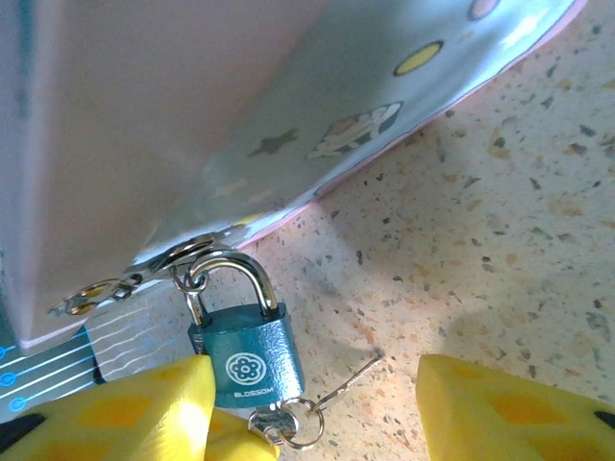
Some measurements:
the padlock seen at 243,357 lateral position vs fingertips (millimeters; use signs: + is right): -17
